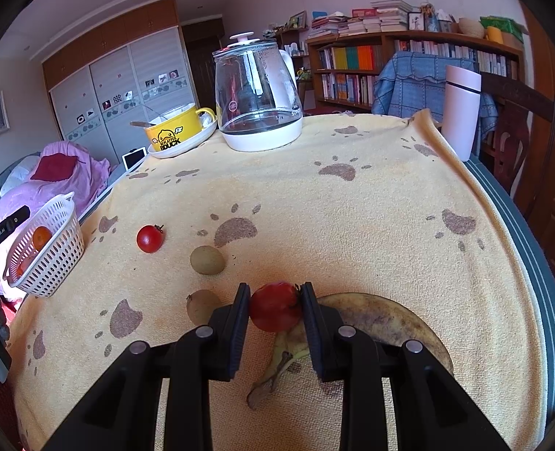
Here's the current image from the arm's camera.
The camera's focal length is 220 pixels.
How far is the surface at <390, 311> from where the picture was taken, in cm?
10.8 centimeters
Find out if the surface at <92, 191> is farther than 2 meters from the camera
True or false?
False
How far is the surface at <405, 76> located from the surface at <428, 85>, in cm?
12.9 centimeters
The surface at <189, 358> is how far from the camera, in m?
0.060 meters
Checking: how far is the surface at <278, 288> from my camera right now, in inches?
4.4 inches
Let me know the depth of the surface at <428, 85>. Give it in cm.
67.6 centimeters
